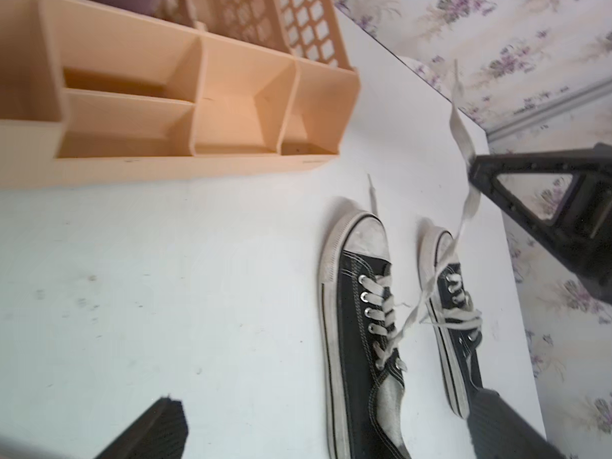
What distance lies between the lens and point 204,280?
281 millimetres

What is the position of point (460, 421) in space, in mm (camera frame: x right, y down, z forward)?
(223, 258, 480)

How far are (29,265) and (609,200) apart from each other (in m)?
0.329

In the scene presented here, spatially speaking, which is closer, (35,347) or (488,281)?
(35,347)

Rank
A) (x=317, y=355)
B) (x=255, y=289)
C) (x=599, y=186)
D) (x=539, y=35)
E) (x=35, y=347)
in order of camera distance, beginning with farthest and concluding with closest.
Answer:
(x=539, y=35), (x=317, y=355), (x=255, y=289), (x=35, y=347), (x=599, y=186)

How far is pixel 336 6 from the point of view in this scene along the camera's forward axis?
0.514 meters

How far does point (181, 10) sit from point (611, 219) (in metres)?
0.278

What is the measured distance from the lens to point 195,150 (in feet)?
0.869

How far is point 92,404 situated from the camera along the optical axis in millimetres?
222

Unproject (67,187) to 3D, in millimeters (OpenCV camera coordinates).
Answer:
(-156, -26, 236)

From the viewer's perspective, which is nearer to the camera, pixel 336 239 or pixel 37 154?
pixel 37 154

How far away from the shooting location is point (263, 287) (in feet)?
1.033

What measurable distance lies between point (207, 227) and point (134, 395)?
122 mm

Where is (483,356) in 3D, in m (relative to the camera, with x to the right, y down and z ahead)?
(0.304, 0.203, 0.564)

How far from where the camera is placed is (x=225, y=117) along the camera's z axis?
288 mm

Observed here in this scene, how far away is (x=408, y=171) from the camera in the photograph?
0.531m

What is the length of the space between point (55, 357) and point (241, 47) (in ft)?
0.709

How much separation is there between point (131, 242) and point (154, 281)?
31 mm

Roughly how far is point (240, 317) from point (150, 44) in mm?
198

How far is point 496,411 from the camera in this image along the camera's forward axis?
8.4 cm

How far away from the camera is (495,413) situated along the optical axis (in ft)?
0.275

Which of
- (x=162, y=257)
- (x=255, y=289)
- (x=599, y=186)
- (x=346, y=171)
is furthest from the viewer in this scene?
(x=346, y=171)

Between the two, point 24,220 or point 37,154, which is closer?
point 37,154
